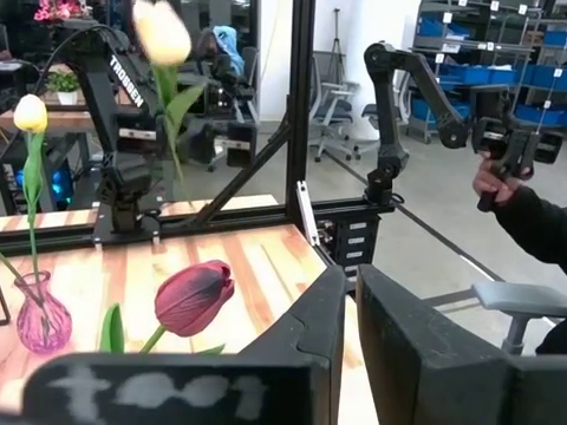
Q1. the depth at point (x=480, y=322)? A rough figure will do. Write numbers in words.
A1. One hundred eighty-five centimetres

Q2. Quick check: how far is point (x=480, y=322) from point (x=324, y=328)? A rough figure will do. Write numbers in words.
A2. Two hundred eleven centimetres

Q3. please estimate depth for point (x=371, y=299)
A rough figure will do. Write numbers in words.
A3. Eight centimetres

